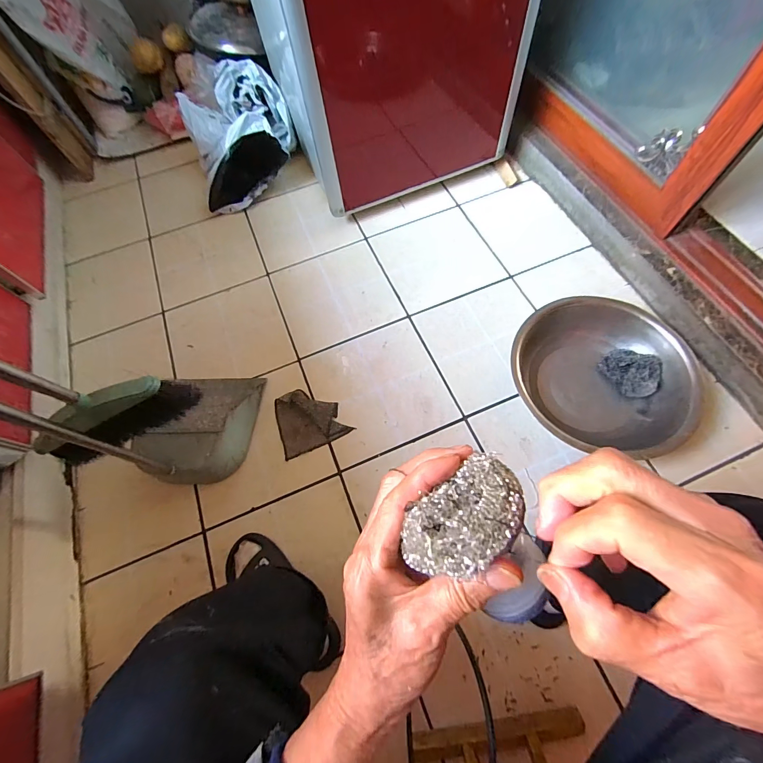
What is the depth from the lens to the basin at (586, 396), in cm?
79.6
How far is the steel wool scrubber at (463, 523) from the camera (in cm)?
19.4
